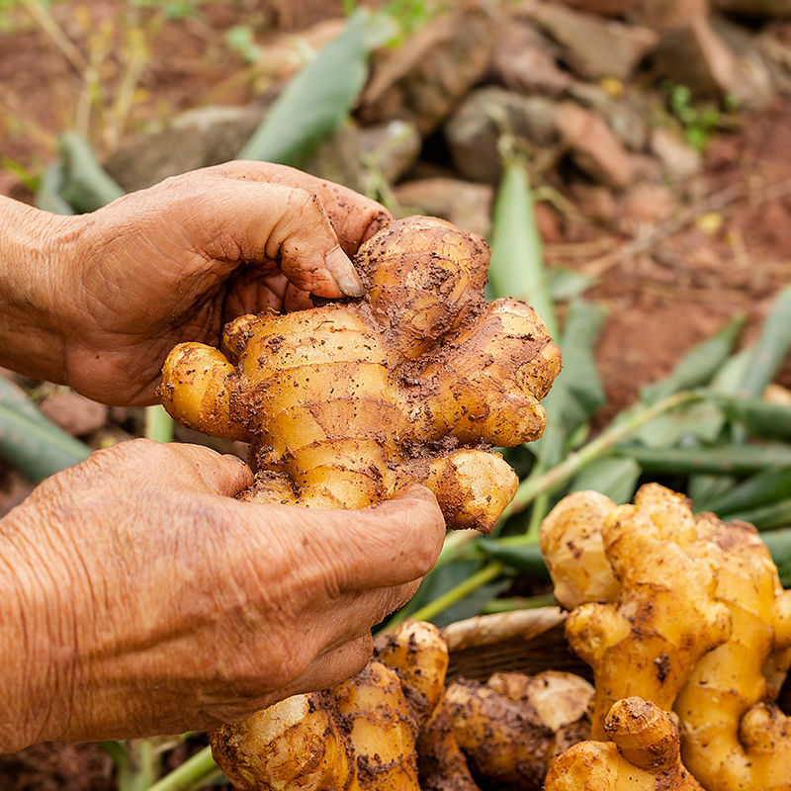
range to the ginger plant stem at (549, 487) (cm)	66.5
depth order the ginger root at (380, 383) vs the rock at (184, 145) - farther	rock
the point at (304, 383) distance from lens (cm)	44.7
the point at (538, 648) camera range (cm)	56.2
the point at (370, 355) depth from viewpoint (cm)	45.6
